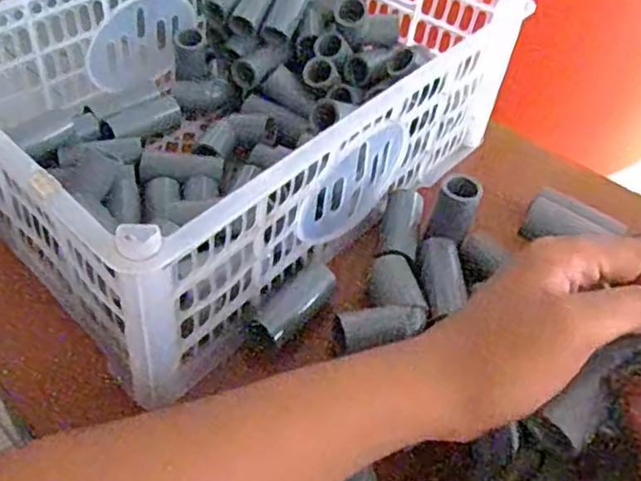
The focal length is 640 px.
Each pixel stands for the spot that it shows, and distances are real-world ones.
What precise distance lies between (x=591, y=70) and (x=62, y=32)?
2.697 feet

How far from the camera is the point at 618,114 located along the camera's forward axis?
3.437ft

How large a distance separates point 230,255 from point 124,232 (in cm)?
8.9

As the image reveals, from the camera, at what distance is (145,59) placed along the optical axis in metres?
0.559

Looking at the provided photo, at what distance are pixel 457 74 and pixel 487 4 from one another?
0.086m

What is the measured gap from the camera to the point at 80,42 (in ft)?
1.619

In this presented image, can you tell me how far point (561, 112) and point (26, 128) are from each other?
2.713ft

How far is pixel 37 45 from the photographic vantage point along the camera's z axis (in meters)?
0.464

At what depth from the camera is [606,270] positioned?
0.345m

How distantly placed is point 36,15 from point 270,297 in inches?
10.85

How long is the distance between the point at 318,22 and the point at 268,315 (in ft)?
0.971

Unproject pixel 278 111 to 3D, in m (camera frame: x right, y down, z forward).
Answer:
(-0.038, -0.112, 0.543)

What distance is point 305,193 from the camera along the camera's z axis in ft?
1.349

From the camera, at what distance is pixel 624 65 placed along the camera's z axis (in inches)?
39.55

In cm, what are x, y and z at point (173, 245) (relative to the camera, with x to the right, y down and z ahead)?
(-7.4, 0.2, 31.0)

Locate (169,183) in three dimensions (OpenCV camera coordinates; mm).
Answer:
(-121, -46, 493)

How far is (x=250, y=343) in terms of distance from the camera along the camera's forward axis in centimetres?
42.7

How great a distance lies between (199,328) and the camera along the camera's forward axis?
396 mm
